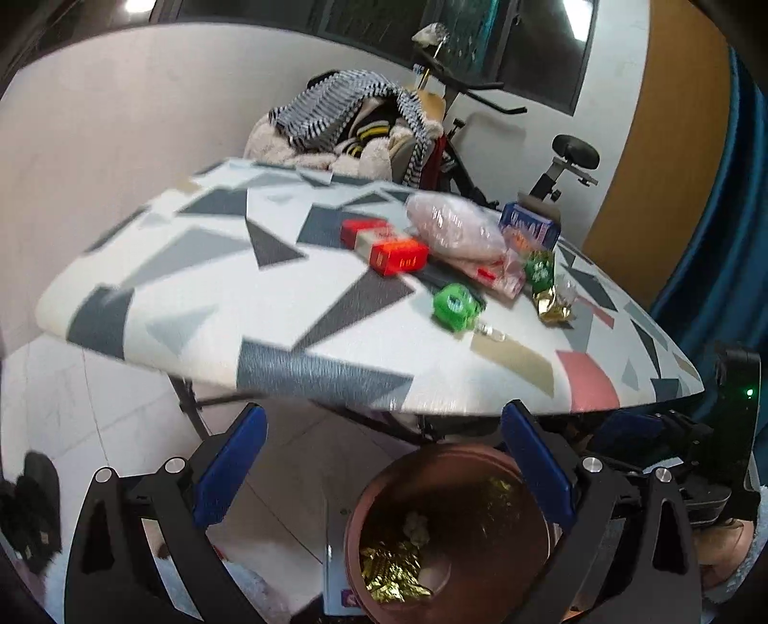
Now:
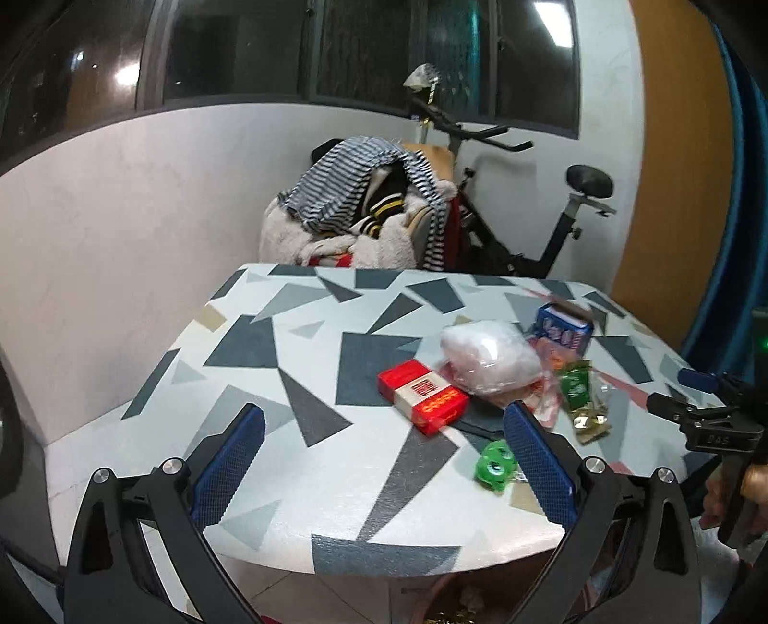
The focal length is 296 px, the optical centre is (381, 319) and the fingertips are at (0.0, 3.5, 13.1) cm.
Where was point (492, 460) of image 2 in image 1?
[451, 294]
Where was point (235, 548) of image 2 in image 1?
[160, 356]
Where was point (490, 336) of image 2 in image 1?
[455, 200]
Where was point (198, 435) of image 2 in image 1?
[154, 259]
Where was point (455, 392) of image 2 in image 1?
[416, 243]
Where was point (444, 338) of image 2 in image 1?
[411, 199]
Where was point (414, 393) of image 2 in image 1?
[375, 235]
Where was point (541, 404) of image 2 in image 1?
[504, 277]
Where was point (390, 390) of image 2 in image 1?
[351, 234]
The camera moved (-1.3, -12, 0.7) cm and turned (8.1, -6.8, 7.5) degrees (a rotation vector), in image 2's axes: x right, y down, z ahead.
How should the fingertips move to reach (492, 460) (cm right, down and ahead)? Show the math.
In image 1: (451, 294)
Lens distortion: too large to triangulate
Depth by eye: about 22.9 cm
Right of the camera: about 9.9 cm
Down from the camera: about 12.6 cm
From the fingertips = (right, down, depth) - fingertips = (9.9, 12.6, 22.9) - (0.0, 3.5, 13.1) = (9.9, 9.1, 9.8) cm
Between the fingers? no
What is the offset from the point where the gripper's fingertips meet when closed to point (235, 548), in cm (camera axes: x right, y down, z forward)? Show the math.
In image 1: (160, 356)
Lens distortion: too large to triangulate
Depth by eye: about 16.5 cm
Right of the camera: about -12.0 cm
Down from the camera: about 18.8 cm
From the fingertips = (right, down, depth) - fingertips = (-12.0, 18.8, 16.5) - (0.0, 3.5, 13.1) = (-12.0, 15.3, 3.4) cm
Between the fingers? no
